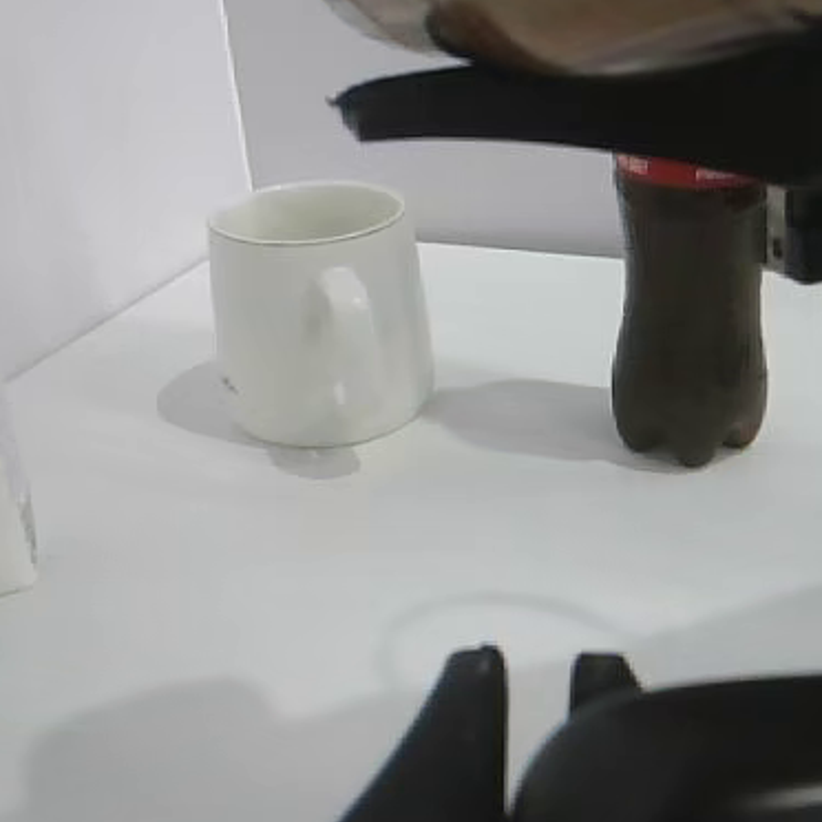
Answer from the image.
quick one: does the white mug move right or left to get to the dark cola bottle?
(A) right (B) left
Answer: A
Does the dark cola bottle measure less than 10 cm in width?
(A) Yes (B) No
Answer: A
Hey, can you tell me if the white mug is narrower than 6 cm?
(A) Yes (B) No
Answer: B
